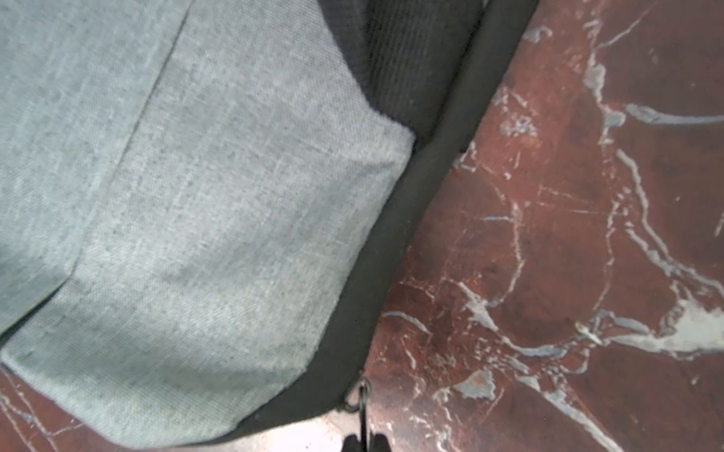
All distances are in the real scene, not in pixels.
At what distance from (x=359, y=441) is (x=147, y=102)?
0.327ft

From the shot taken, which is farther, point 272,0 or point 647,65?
point 647,65

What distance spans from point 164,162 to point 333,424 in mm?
99

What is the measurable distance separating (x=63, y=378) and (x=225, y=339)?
0.04 metres

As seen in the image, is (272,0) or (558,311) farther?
(558,311)

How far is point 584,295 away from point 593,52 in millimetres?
77

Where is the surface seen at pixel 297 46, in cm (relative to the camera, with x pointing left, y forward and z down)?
(1.8, 10.1, -4.5)

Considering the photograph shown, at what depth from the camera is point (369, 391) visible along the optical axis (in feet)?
0.42

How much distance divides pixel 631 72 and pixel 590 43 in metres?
0.02

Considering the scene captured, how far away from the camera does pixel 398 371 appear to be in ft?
0.42

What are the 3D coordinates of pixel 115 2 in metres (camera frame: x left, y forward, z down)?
(0.066, 0.100, -0.055)

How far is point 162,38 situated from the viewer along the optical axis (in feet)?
0.33

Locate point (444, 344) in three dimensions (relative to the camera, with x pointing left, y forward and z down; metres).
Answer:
(-0.029, 0.126, 0.040)

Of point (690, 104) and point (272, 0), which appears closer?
point (272, 0)

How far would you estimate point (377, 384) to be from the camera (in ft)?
0.42

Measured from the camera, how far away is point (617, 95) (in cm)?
12.3

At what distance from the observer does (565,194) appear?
0.12 meters

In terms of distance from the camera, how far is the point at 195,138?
100 millimetres

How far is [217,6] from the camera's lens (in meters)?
0.10

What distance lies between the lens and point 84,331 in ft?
0.35

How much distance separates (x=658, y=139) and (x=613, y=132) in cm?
1.4
